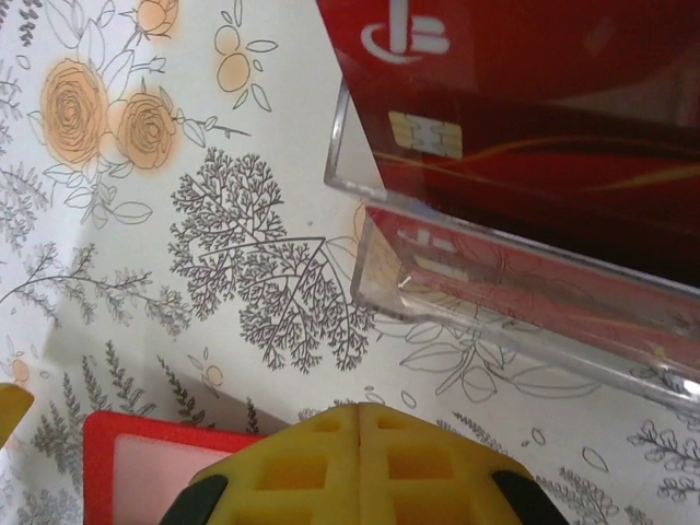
Q1. How far back from the lens is the spot at 510,218?
A1. 7.2 cm or so.

Q2. Camera distance of the spot at 516,399?
A2. Close to 10.9 cm.

Q3. I want to know how far the spot at 421,149 is from the camera.
A3. 6.4 cm or so.

Q4. what is distance of the spot at 435,140 to the camera
A4. 6.0 cm from the camera.

Q5. Could you figure out which of the spot at 260,341 and the spot at 33,233 is farther away?
A5. The spot at 33,233, I'd say.

Q6. The spot at 260,341 to the spot at 435,140, how far?
A6. The distance is about 10.2 cm.

Q7. how far apart the spot at 516,399 and the spot at 421,149
A7. ~7.6 cm

Q8. quick q: the spot at 399,190 under 20 cm from the cam? Yes or no?
A8. Yes.

